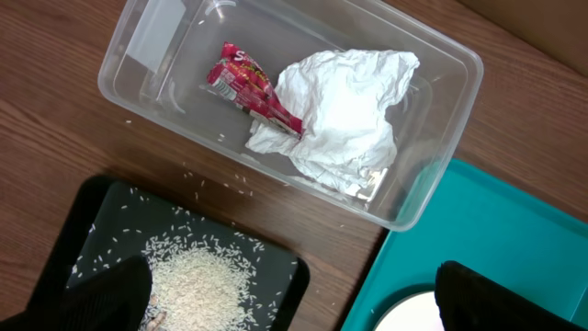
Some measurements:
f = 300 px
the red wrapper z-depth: 34.7 centimeters
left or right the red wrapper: left
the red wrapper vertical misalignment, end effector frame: 1.1 centimeters up
